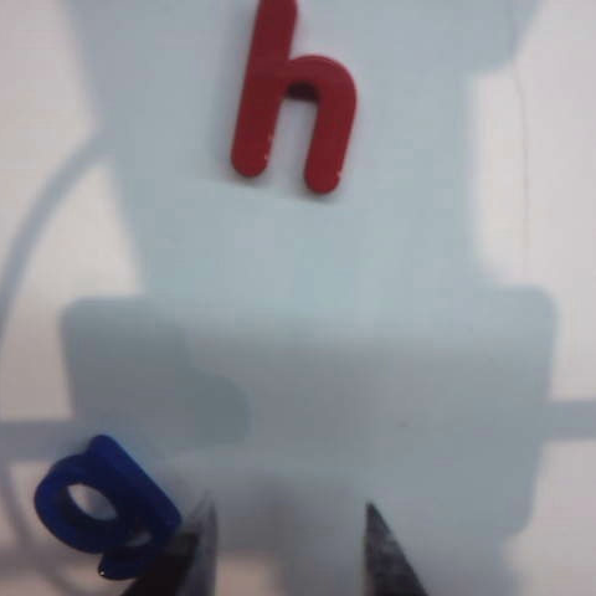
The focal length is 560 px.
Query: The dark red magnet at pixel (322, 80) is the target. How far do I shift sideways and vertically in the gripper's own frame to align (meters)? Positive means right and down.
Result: [0.005, -0.062]
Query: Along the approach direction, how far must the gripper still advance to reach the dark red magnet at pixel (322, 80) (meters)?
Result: 0.046
